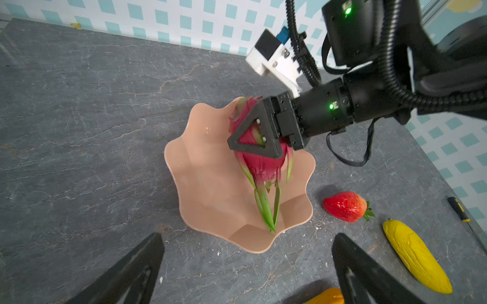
[request] Suppose the camera were aimed squarely at the magenta dragon fruit near (263, 162). Which way, right or left, should it pan to center the strawberry near (345, 207)?
[reply] right
[request] If you traced a finger across the picture starting from its left side, would it hit the strawberry near (345, 207) after the magenta dragon fruit near (263, 162)?
[reply] yes
[request] To reach the yellow bumpy fruit near (416, 255) from the image centre, should the gripper move away from or towards the image's left edge?
[reply] away from
[request] With scissors working up from the picture's bottom, which of the strawberry near (345, 207) or the yellow bumpy fruit near (416, 255) do they reach first?
[reply] the yellow bumpy fruit
